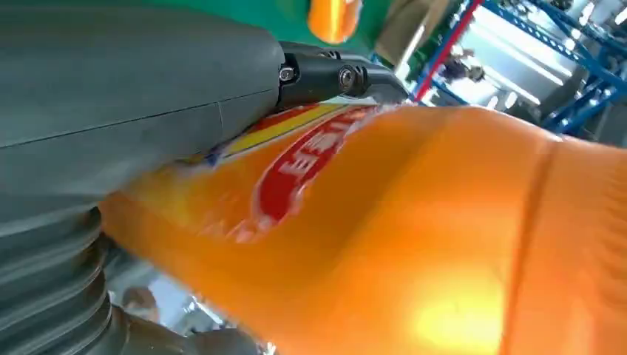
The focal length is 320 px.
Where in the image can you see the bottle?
(414, 222)

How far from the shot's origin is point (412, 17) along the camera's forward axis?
3.055 ft
